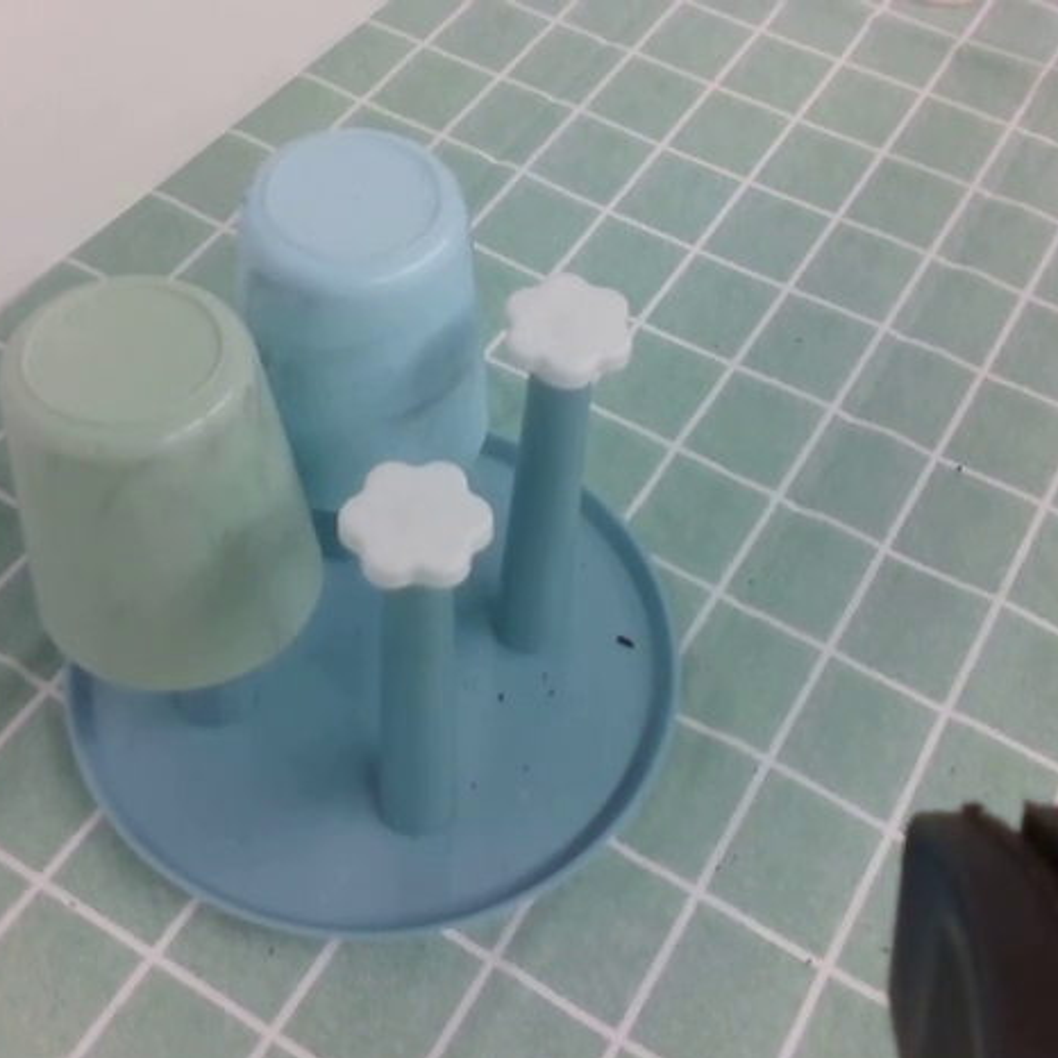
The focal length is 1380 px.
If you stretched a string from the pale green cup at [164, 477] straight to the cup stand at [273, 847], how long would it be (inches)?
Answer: 5 inches
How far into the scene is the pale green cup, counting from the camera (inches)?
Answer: 12 inches
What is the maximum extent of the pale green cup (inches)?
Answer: 4 inches
